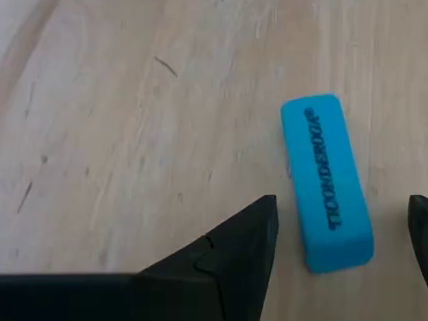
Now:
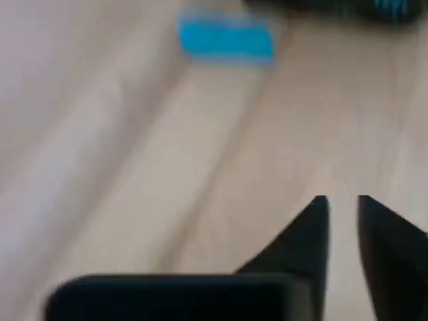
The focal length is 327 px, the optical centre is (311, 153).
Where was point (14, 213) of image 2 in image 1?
out of view
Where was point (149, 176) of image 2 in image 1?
out of view
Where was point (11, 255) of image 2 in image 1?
out of view
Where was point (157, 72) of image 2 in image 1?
out of view
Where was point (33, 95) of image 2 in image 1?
out of view
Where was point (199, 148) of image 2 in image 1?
out of view
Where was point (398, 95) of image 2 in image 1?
out of view
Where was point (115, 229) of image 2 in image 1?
out of view
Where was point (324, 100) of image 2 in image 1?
out of view
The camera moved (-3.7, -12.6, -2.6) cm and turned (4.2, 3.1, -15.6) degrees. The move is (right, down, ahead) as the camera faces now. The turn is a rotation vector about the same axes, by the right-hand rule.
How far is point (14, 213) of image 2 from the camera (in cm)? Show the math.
Match in image 1: out of view, so can't triangulate
Depth by eye ≈ 15.5 cm
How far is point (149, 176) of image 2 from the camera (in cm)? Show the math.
Match in image 1: out of view, so can't triangulate
Depth by eye ≈ 17.4 cm
